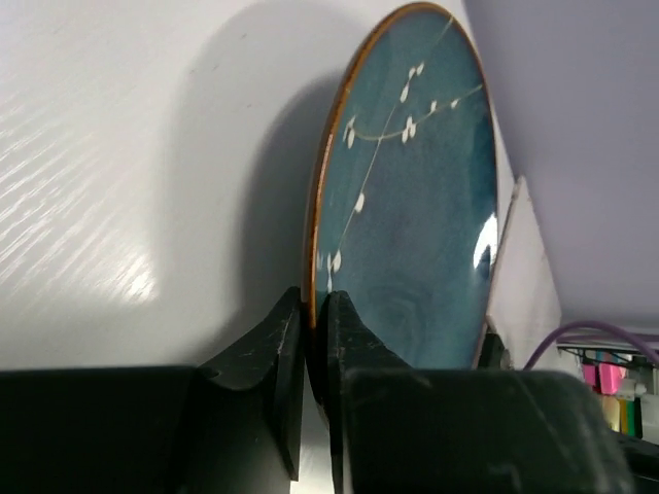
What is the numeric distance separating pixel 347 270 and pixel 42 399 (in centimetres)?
14.3

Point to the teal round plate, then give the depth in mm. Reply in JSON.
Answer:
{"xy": [412, 206], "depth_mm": 214}

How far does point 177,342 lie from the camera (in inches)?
4.82

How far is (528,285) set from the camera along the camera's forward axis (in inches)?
18.24

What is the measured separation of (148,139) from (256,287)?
0.061m

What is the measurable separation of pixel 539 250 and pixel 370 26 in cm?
39.8

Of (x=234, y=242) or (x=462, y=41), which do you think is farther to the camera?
(x=462, y=41)

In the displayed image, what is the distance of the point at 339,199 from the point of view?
0.163m

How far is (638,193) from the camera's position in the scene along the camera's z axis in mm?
416

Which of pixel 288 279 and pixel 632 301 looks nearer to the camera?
pixel 288 279

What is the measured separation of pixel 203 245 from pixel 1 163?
5.5 cm

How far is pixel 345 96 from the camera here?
5.39 inches

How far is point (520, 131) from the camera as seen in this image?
0.414m

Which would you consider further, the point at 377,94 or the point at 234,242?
the point at 377,94

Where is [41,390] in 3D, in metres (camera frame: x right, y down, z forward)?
(-0.024, 0.011, 0.033)

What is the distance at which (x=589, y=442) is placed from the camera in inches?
1.21

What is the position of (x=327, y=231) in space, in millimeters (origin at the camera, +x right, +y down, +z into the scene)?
(-2, -8, 157)

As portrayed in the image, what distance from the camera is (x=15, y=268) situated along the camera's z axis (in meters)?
0.091
